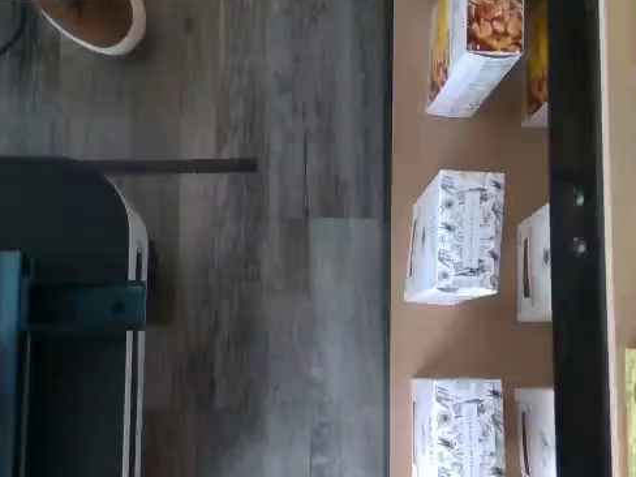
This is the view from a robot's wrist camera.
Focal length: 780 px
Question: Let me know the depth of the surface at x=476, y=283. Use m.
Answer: 0.824 m

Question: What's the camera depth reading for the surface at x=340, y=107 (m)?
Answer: 1.056 m

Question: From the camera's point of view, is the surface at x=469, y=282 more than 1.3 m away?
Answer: No

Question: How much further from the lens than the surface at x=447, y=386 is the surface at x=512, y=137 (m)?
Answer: 0.173 m

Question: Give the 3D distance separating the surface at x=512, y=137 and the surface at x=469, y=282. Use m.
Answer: 0.287 m

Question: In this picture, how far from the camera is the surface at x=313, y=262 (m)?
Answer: 1.022 m

